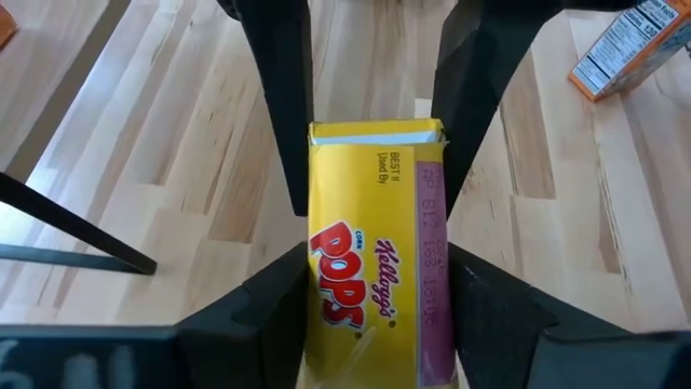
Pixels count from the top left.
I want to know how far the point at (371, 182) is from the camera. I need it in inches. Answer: 3.3 inches or so.
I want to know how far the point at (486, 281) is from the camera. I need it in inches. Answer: 3.0 inches or so.
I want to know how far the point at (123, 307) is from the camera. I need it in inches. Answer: 10.6 inches or so.
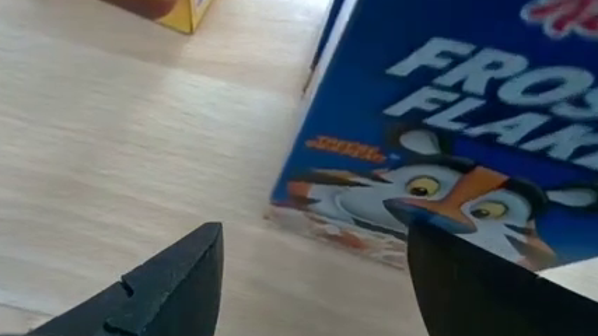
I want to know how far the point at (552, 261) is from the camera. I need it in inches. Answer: 4.4 inches or so.
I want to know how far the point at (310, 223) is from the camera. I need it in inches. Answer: 5.3 inches or so.
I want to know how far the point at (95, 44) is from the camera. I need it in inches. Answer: 6.3 inches or so.
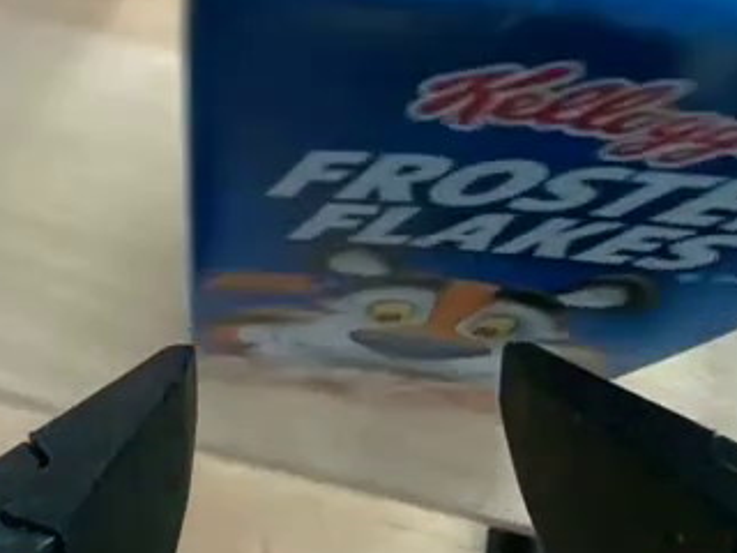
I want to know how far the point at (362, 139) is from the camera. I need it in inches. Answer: 2.6 inches or so.
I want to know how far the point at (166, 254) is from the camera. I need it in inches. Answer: 6.3 inches or so.
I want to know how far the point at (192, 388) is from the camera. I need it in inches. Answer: 3.9 inches or so.
